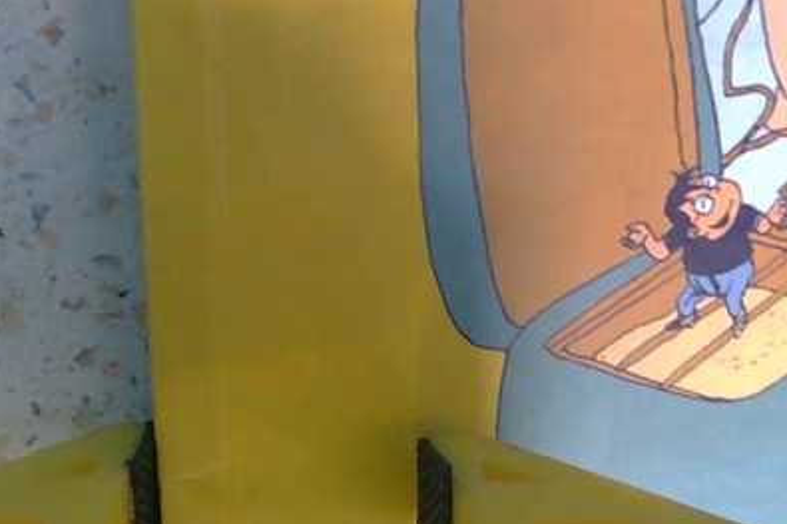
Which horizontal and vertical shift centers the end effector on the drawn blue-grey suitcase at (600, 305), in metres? Right 0.037 metres, then up 0.018 metres
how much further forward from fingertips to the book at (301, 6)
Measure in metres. About 0.015 metres
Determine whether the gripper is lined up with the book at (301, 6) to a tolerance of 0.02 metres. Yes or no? No
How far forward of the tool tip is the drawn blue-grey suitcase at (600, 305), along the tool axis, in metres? About 0.010 metres
